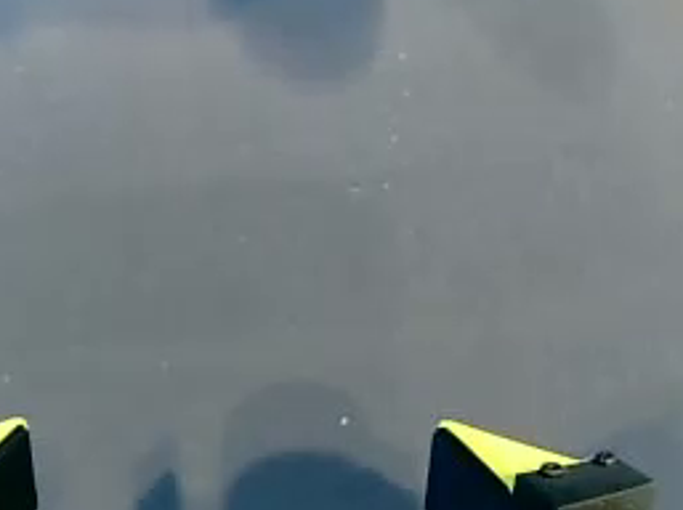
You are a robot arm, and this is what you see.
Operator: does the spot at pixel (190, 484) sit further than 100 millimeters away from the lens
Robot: Yes
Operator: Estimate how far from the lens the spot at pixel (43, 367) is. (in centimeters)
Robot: Looks like 24.1 centimeters.
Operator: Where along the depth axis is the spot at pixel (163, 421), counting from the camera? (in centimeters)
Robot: Depth: 23.9 centimeters.
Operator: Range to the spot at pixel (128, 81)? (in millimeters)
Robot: Looks like 295 millimeters.
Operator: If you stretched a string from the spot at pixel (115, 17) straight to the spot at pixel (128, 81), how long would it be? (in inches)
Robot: About 2.2 inches.
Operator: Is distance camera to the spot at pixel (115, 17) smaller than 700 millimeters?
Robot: Yes
